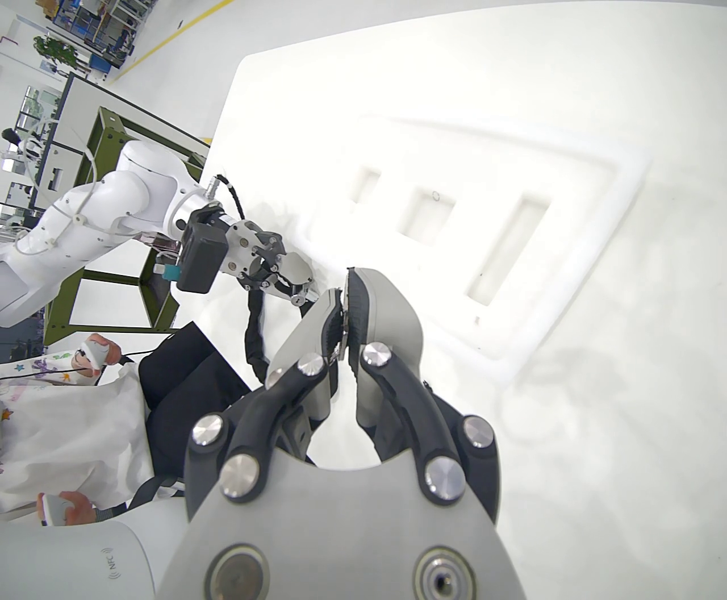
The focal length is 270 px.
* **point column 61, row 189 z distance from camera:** 1.29 m
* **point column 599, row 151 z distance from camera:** 0.19 m
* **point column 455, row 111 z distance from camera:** 0.25 m
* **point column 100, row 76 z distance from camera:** 4.00 m
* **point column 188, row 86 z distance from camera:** 2.36 m
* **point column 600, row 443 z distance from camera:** 0.20 m
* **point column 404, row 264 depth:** 0.28 m
